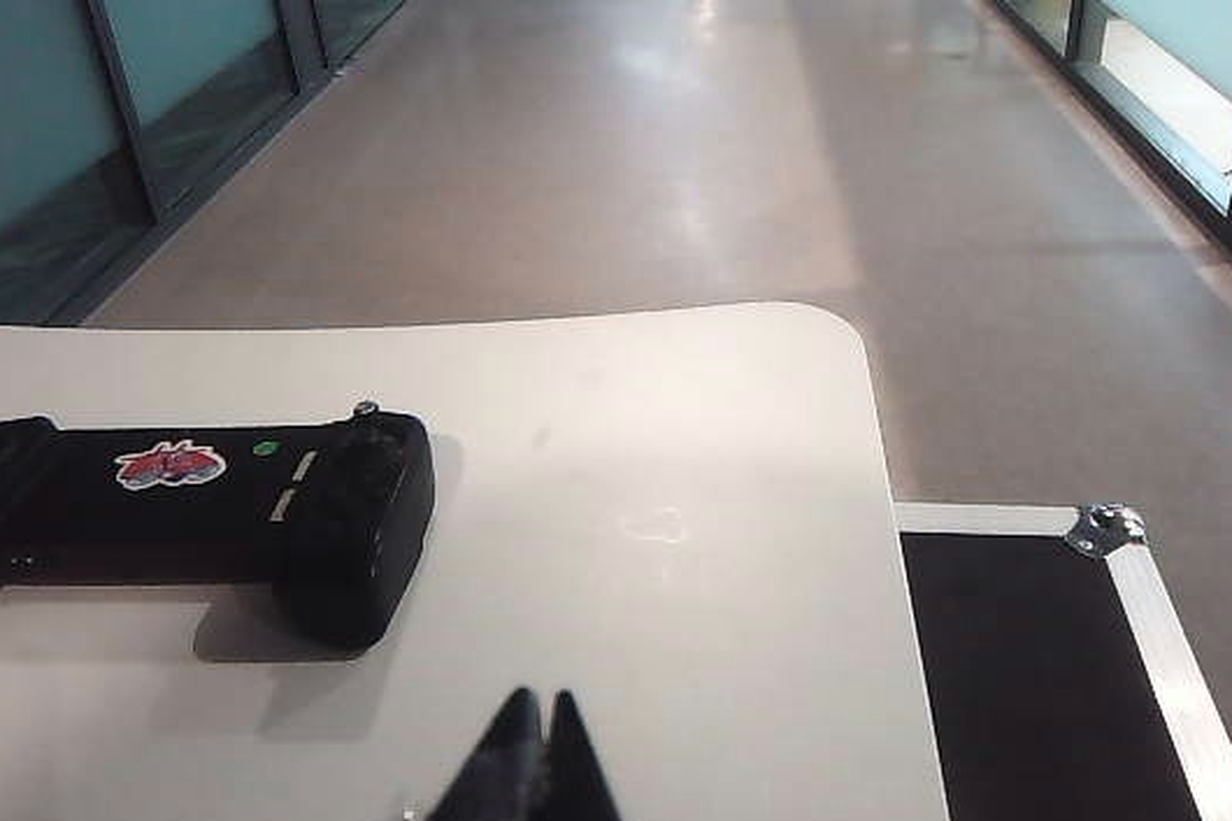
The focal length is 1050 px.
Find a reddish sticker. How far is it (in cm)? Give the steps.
Pixel: (177, 461)
Edges: (120, 469), (224, 458)
Apparent span = √((224 − 120)² + (469 − 458)²) = 105 px
Real span ≈ 4.3 cm
Distance = focal length × real span ÷ apparent span = 1050 × 4.3 ÷ 105 = 43.0 cm
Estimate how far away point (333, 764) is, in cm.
35.4
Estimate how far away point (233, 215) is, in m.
2.588
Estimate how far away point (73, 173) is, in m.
2.159
